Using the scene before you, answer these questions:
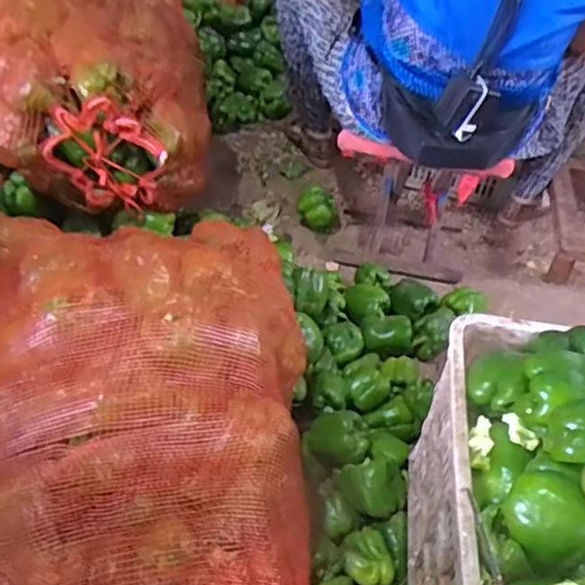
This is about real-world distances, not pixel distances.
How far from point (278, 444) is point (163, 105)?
0.668 metres

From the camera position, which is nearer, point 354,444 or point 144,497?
point 144,497

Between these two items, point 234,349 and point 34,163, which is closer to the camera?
point 234,349

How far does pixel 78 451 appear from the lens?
72.2 cm

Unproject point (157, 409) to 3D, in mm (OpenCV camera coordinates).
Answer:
(-152, 136, 725)

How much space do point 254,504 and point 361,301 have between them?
25.16 inches

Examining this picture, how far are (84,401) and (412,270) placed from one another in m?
0.886

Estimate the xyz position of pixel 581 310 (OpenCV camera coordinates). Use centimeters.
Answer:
(63.6, 4.4, 137.6)

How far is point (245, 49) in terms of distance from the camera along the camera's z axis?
2.032 m

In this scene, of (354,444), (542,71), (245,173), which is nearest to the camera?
(354,444)

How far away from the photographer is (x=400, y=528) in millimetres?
885

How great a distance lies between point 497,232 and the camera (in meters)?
1.557

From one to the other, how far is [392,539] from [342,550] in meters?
0.080

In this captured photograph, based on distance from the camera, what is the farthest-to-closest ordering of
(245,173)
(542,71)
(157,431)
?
(245,173) > (542,71) > (157,431)

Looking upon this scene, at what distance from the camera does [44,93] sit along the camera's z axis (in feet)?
3.621

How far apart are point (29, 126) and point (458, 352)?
845 millimetres

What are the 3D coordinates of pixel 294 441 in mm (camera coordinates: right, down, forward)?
(3, 181, 747)

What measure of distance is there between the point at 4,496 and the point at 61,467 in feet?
0.268

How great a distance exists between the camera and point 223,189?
169.3 centimetres

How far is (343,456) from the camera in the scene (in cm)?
92.2

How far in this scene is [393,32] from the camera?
1051 mm

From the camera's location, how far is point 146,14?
4.248 ft

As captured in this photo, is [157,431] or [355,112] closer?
[157,431]
